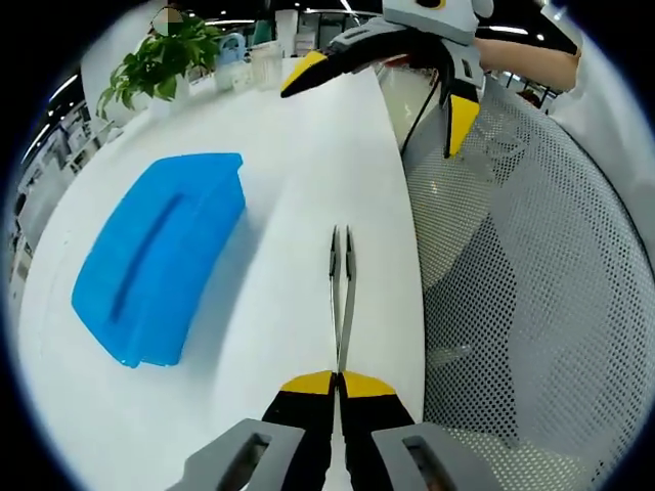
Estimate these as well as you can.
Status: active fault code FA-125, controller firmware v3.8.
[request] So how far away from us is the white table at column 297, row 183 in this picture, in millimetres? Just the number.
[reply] 203
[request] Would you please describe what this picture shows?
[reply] A fisheye view shows a gripper with yellow-tipped fingers holding metal tweezers over a table, with a blue plastic container to the left, a leafy plant in the background and a second gripper at the top.
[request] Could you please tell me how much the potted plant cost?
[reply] Sorry, the photo can't tell me its price.
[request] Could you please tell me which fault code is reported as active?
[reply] FA-125.
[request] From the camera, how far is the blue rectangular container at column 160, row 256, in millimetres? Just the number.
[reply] 147
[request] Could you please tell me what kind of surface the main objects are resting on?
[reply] A white tabletop.
